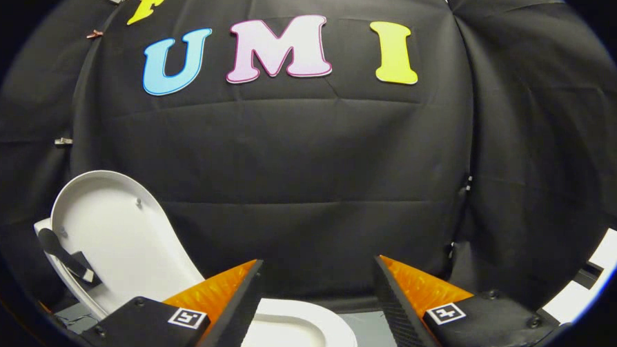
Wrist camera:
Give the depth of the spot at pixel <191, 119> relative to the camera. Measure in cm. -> Approximately 67.9cm
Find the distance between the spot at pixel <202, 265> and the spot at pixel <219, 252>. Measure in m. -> Approximately 0.122m
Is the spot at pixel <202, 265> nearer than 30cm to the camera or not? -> No
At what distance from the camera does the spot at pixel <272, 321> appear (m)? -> Approximately 0.406m
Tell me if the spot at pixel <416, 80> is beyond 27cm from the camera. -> Yes
